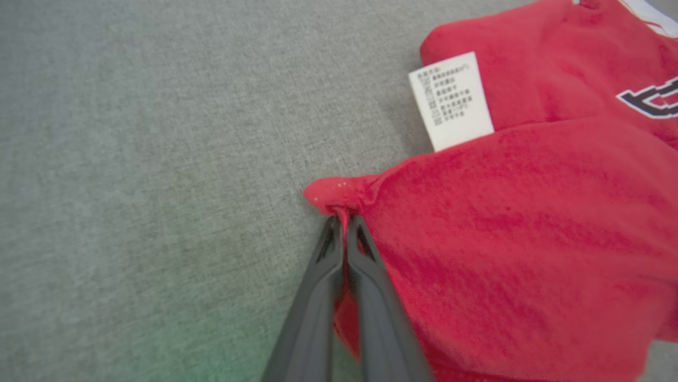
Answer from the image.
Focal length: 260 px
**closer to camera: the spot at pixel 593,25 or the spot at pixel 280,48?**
the spot at pixel 280,48

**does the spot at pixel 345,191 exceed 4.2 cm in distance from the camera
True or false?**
true

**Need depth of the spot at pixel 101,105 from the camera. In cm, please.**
9.8 cm

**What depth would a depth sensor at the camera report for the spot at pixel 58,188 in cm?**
8.5 cm

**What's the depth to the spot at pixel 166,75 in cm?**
10.8 cm

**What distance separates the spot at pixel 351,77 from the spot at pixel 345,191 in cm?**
6.1 cm

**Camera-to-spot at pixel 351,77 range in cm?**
12.3 cm

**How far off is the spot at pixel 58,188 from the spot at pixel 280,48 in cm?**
10.5 cm

